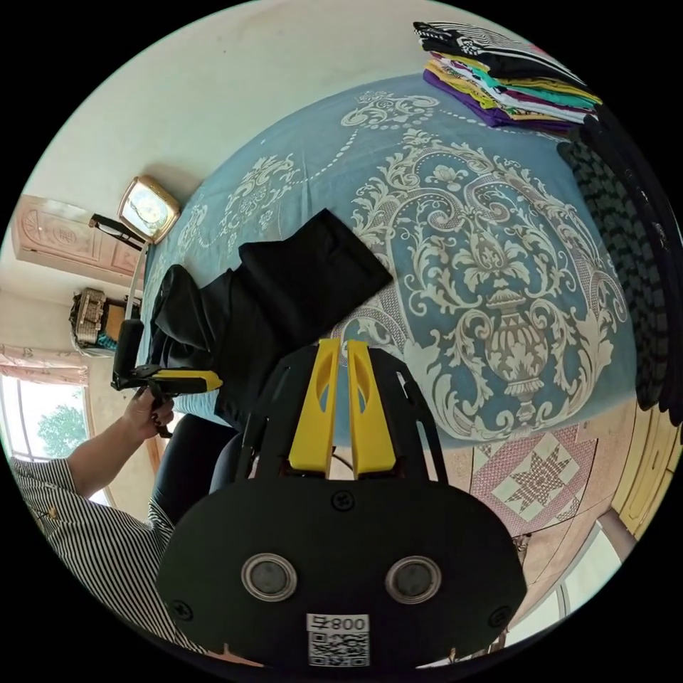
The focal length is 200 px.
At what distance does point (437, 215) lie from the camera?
0.151 meters

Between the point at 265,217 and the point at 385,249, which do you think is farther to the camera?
the point at 265,217

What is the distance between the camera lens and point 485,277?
0.131m

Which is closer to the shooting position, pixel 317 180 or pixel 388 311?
pixel 388 311

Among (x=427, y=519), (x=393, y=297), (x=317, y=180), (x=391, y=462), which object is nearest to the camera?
(x=427, y=519)

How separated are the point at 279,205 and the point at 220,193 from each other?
30.0 cm

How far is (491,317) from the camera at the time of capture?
127 millimetres

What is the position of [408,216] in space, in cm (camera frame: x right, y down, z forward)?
(6.2, -12.7, 16.4)

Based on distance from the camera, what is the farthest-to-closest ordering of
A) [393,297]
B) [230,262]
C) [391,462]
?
1. [230,262]
2. [393,297]
3. [391,462]

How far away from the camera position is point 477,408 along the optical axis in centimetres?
12.4

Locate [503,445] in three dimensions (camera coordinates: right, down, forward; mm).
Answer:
(450, 274, 415)

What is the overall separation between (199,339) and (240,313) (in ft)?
0.360

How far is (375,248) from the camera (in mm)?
175

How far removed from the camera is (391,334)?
16.1 centimetres

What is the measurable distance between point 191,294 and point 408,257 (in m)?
0.376

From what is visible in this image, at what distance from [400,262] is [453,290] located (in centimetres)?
5.2

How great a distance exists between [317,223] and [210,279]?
0.237 meters

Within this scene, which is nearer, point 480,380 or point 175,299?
point 480,380

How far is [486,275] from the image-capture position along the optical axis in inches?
5.15

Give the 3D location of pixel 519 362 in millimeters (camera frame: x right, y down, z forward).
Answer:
(130, 10, 114)

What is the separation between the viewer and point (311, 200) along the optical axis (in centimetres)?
21.9

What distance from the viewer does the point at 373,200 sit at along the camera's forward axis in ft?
0.594

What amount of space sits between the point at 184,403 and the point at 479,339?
1.495 ft
